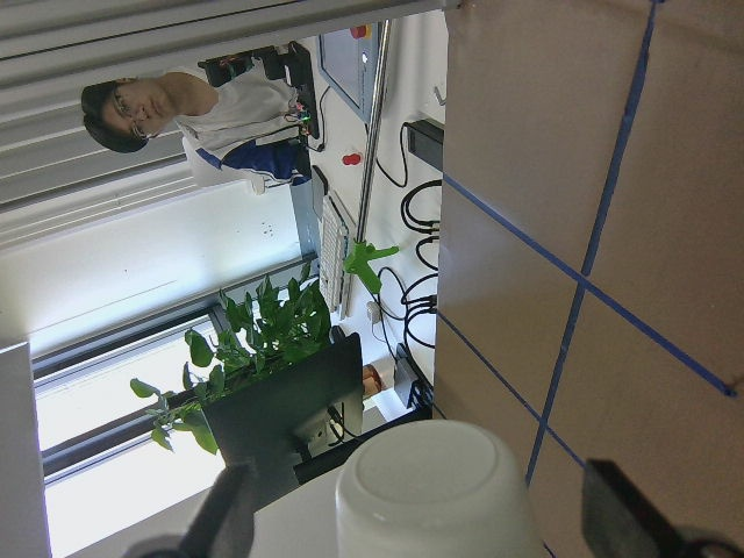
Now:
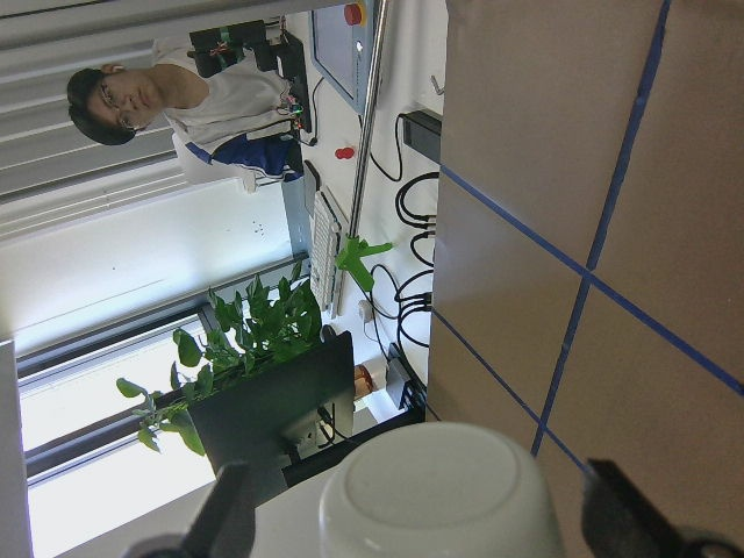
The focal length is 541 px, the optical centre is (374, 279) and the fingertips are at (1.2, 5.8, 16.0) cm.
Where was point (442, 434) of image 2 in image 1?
[436, 429]
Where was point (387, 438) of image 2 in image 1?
[389, 434]
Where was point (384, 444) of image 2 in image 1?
[387, 439]
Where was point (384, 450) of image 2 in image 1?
[387, 443]
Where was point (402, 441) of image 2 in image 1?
[403, 436]
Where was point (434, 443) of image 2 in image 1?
[429, 437]
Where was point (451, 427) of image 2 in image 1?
[445, 424]
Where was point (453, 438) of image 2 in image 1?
[445, 433]
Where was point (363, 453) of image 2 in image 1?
[369, 446]
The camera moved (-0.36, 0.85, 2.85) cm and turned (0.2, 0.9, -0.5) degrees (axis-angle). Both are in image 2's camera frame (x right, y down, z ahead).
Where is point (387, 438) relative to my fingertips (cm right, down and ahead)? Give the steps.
In image 1: (389, 434)
Lens distortion: small
Without the rotation = (389, 434) rotated by (-0.2, -0.9, 0.5) degrees = (379, 436)
Shift in x = 379 - 387 = -8 px, too small to triangulate
Estimated depth: about 14.8 cm
Right of the camera = (x - centre x) * depth / focal length = (387 - 374) * 14.8 / 541 = 0.4 cm
Down from the camera = (y - centre y) * depth / focal length = (438 - 279) * 14.8 / 541 = 4.3 cm
From the fingertips = (right, down, depth) - fingertips = (0.4, 4.3, 14.8) - (1.2, 5.8, 16.0) = (-0.8, -1.5, -1.2) cm
Between the fingers? maybe
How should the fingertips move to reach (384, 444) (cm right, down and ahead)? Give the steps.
In image 1: (387, 439)
Lens distortion: small
Without the rotation = (387, 439) rotated by (-0.2, -0.9, 0.5) degrees = (377, 441)
Shift in x = 377 - 384 = -7 px, too small to triangulate
Estimated depth: about 14.5 cm
Right of the camera = (x - centre x) * depth / focal length = (384 - 374) * 14.5 / 541 = 0.3 cm
Down from the camera = (y - centre y) * depth / focal length = (444 - 279) * 14.5 / 541 = 4.4 cm
From the fingertips = (right, down, depth) - fingertips = (0.3, 4.4, 14.5) - (1.2, 5.8, 16.0) = (-0.9, -1.4, -1.5) cm
Between the fingers? maybe
